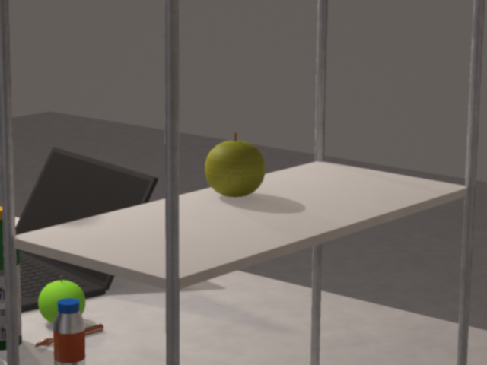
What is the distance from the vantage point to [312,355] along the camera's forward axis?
5.675ft

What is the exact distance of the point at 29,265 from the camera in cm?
227.2

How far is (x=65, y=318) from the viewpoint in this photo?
1.790 meters

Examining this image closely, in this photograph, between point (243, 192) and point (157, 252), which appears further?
point (243, 192)

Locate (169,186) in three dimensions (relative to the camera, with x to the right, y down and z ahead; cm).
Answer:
(-6.4, 0.4, 113.4)

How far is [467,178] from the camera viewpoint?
1.532 metres

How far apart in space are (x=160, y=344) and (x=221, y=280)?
0.335m

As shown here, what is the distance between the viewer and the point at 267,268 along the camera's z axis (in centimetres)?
479.2

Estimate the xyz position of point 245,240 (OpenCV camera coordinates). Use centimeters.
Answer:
(0.2, 5.7, 129.2)

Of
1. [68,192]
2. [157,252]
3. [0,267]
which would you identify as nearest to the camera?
[157,252]

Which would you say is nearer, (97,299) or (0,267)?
(0,267)

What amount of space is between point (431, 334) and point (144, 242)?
2.652ft

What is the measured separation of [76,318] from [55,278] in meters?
0.410

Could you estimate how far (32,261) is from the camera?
2296mm

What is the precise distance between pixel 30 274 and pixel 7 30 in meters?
1.023

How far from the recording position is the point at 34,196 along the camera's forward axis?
2.397 m

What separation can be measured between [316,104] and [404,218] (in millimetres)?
3940

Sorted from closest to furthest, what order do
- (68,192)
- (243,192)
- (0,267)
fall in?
(243,192), (0,267), (68,192)

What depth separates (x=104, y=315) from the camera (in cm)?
205.0

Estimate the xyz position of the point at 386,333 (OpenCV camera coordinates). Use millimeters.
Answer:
(215, 228, 1978)

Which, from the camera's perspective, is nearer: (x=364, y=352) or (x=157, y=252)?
(x=157, y=252)

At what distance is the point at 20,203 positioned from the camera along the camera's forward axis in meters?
5.750

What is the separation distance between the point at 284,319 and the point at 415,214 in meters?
3.639
